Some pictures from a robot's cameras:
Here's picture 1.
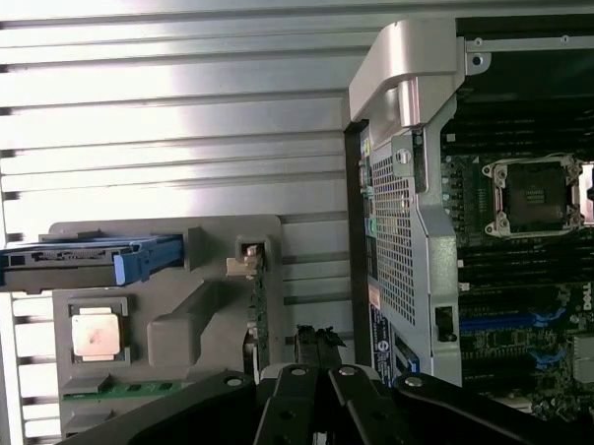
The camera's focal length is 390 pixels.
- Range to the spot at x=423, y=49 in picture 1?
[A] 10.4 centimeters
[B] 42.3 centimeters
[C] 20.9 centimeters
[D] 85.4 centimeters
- [C] 20.9 centimeters
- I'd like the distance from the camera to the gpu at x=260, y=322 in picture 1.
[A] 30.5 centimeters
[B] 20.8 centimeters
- [A] 30.5 centimeters
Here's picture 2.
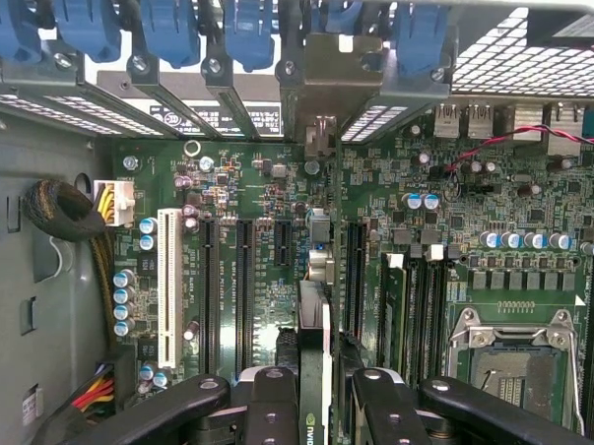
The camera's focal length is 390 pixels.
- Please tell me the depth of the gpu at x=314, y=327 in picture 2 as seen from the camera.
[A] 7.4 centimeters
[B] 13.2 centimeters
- [B] 13.2 centimeters
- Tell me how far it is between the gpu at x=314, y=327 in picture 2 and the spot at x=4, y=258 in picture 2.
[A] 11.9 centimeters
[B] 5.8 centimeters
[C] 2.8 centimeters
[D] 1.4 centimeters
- [A] 11.9 centimeters
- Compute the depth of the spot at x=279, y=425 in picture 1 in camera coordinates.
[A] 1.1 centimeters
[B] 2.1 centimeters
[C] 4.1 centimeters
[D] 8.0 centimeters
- [D] 8.0 centimeters
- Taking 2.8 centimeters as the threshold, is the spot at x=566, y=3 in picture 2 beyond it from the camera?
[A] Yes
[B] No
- [A] Yes
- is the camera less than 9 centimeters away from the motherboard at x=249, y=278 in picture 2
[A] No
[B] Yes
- [A] No
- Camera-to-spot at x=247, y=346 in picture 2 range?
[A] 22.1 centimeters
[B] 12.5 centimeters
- [A] 22.1 centimeters
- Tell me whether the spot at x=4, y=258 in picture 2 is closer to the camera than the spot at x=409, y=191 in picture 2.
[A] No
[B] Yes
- [B] Yes
